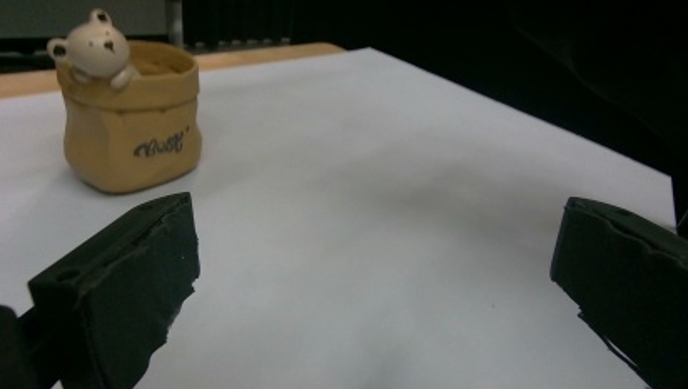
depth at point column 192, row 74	23.1 cm
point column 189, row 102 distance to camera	23.8 cm
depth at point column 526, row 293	24.4 cm
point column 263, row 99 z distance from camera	39.8 cm
